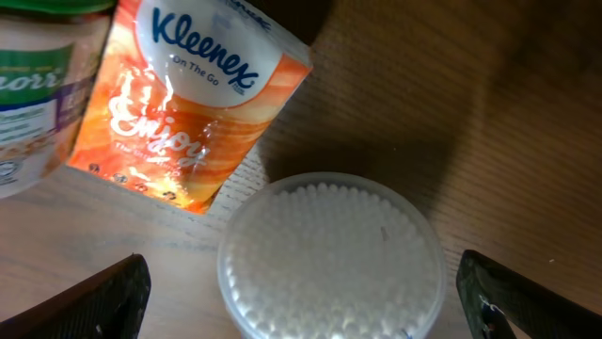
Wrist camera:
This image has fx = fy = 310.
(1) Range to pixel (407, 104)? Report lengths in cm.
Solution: 12.2 cm
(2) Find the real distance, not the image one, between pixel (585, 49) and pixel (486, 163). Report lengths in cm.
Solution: 5.3 cm
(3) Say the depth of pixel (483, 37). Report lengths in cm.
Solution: 10.6 cm
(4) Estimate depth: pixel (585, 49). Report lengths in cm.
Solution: 10.9 cm
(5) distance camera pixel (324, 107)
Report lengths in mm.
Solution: 123 mm
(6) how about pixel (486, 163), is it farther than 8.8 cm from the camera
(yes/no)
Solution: Yes
